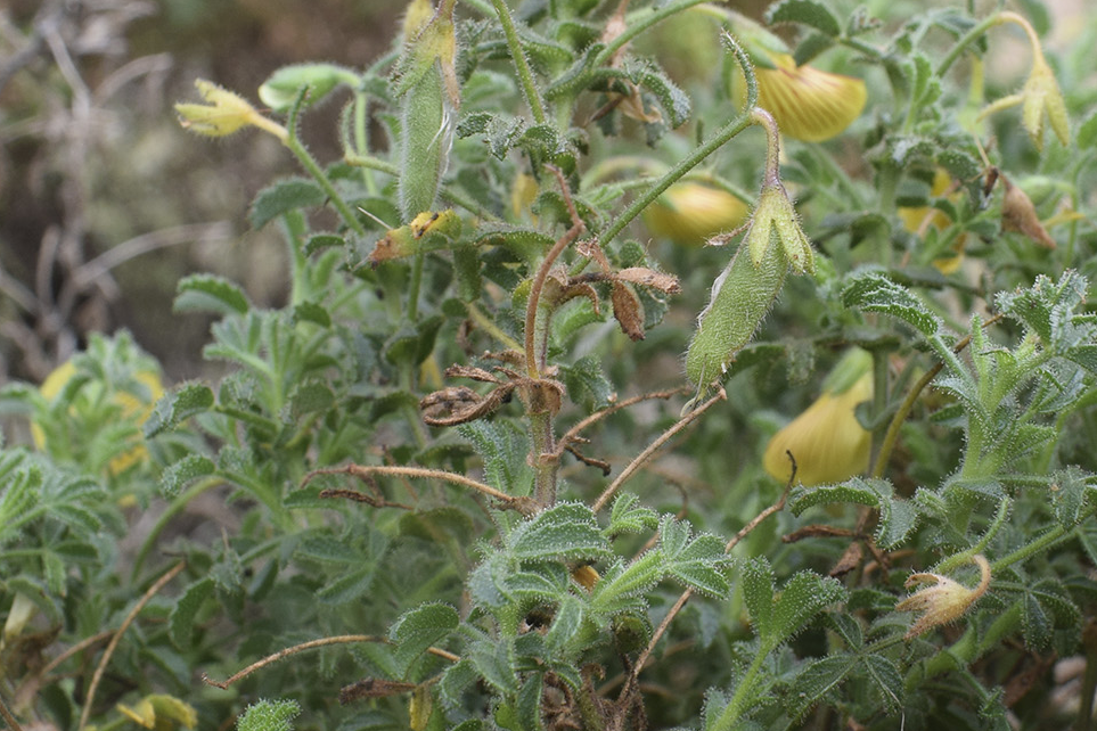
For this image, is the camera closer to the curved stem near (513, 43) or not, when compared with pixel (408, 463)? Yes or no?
yes
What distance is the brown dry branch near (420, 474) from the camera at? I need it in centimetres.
14.5
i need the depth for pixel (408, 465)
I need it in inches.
6.6
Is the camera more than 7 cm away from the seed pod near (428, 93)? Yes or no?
yes
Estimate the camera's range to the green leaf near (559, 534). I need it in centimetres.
13.9
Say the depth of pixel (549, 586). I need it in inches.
5.4
